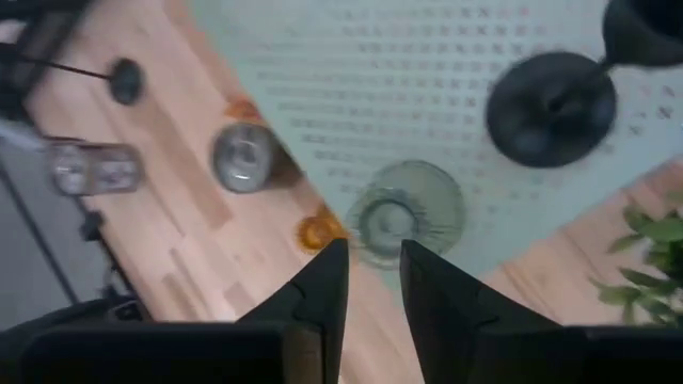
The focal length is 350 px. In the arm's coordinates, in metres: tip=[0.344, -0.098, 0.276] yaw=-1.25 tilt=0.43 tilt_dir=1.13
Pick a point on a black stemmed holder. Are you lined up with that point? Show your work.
Black stemmed holder: at (551, 107)
Spot straight below the gripper: (421, 208)
Offset right in the picture ≈ 0.073 m
Offset up in the picture ≈ 0.061 m
Picture right, in the arm's axes = (cos(yaw), sin(yaw)) = (cos(-1.25), sin(-1.25)) = (0.315, -0.949)
Picture up, in the arm's axes = (-sin(yaw), cos(yaw)) = (0.949, 0.315)
Move = offset right · picture right + offset up · picture up = 0.073 · (0.315, -0.949) + 0.061 · (0.949, 0.315) = (0.081, -0.050) m
Goal = tip + move = (0.344, -0.098) + (0.081, -0.050) = (0.425, -0.148) m
Length of the move = √(0.081² + (-0.050)²) = 0.095 m
Lined up (within 0.02 m)? 0.095 ≥ 0.02, so no
